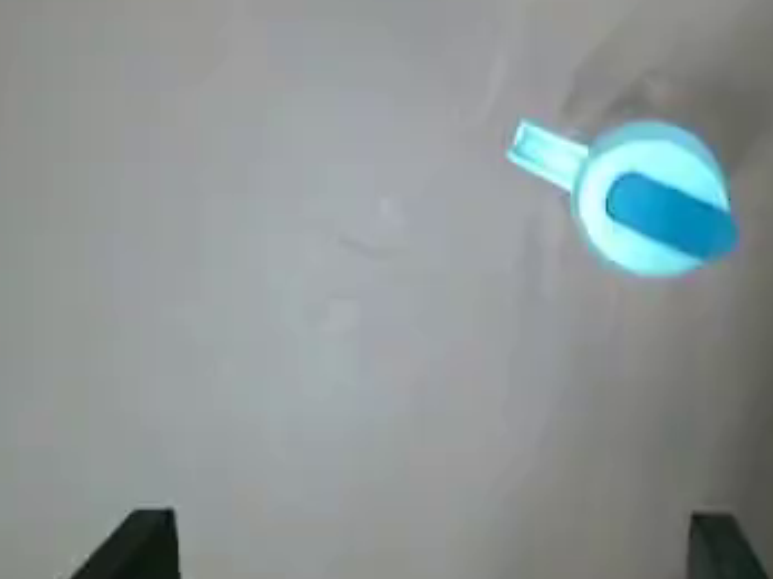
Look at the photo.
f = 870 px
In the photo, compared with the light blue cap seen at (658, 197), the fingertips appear lower.
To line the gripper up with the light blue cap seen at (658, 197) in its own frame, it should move 7.4 centimetres to the right and 4.6 centimetres up.
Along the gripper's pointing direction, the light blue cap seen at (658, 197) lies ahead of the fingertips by 19.6 centimetres.
